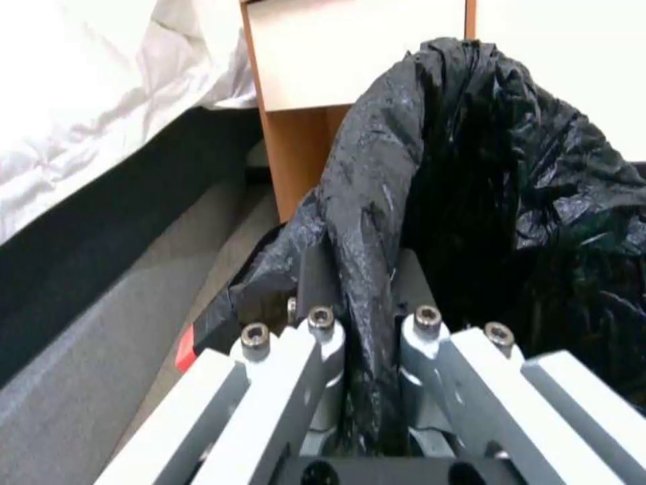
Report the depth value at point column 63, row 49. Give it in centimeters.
36 cm
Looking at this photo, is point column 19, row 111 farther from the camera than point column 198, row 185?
no
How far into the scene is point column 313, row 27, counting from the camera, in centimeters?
56 cm
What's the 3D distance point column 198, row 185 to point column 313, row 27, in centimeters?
32 cm
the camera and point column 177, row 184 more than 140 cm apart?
no
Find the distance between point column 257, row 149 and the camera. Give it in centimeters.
111 cm
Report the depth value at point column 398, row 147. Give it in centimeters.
13 cm
